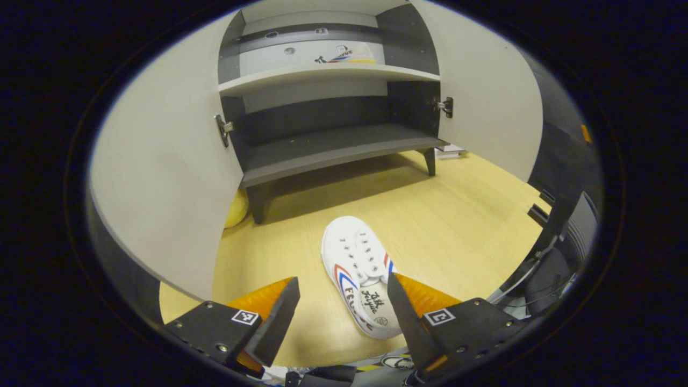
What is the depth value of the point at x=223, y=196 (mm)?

185

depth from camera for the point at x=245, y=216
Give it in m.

0.350

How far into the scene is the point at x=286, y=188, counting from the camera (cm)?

43.1

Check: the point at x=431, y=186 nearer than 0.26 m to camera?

Nope

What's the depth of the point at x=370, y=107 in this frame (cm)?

50.3

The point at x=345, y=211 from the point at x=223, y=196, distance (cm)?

22.8

